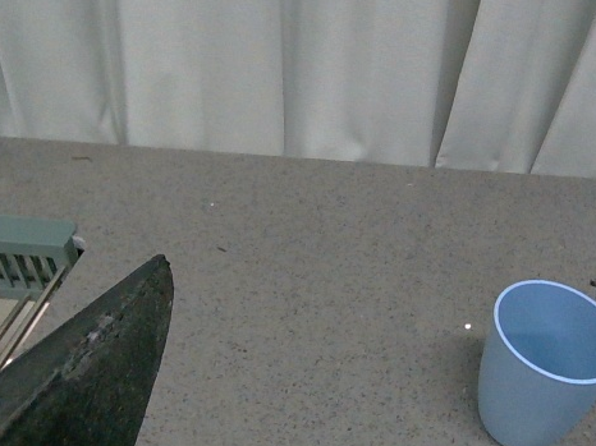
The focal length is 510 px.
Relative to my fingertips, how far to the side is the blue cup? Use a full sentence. The lateral offset of the blue cup from the gripper fingertips is 4.3 inches right.
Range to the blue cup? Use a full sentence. By my estimate, the blue cup is 12.0 inches from the camera.
